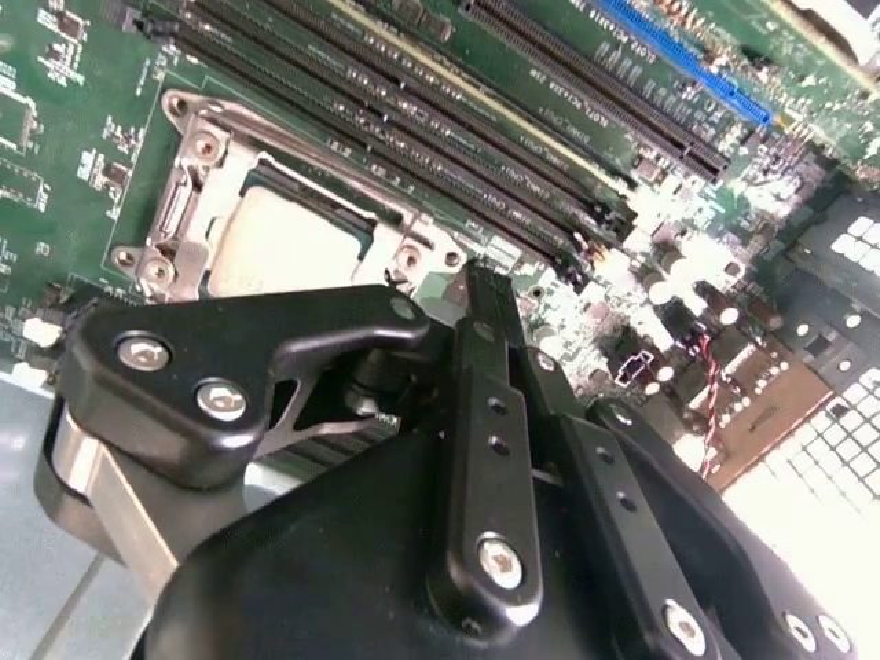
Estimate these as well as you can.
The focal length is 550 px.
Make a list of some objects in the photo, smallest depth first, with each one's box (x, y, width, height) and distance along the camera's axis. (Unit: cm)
green motherboard: [0, 0, 880, 392], 16.3 cm
red wire: [700, 334, 20, 144], 17.1 cm

